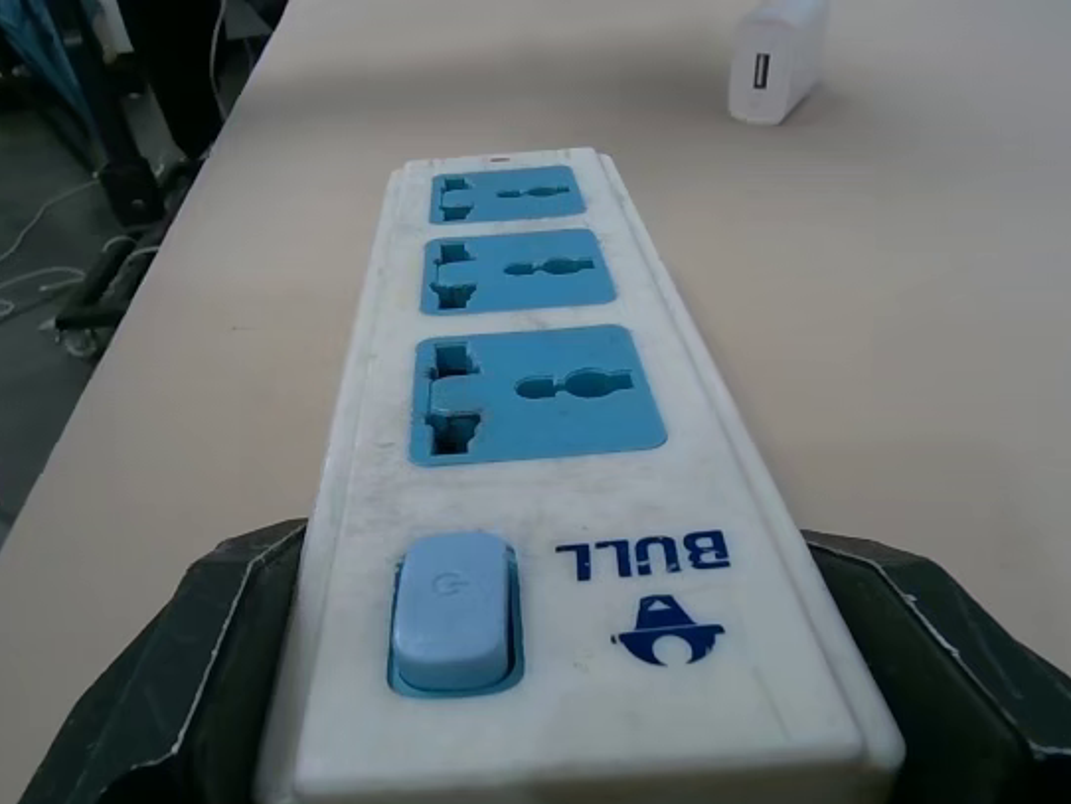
Does the white charger miss out on being the more distant of it and the blue switch from the lens?
Answer:
no
Sweeping the white charger farther from the blue switch: fingers go on which side of the white charger, left or right, in the camera view?
Answer:
left
A vertical line starts at the photo's centre and slides sideways. To reach a side edge without ever crossing the white charger, which way should it slide, right or left?
Answer:
left
Would the blue switch lead if the white charger and the blue switch got reeled in toward the camera together?
Answer:
yes
